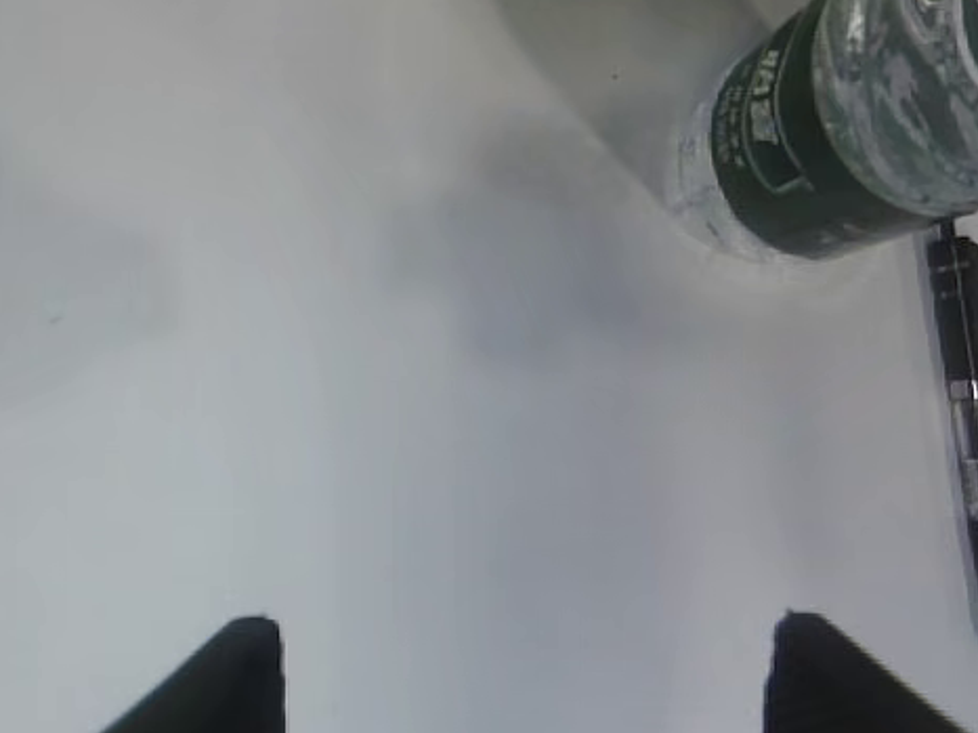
When the green label and the bottle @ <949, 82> are compared, the object closer to the robot's fingertips is the bottle.
The translation of the green label @ <785, 183> that puts it where the black pen @ <958, 267> is, in camera coordinates, is 6.8 cm right, 1.1 cm down and 6.4 cm forward.
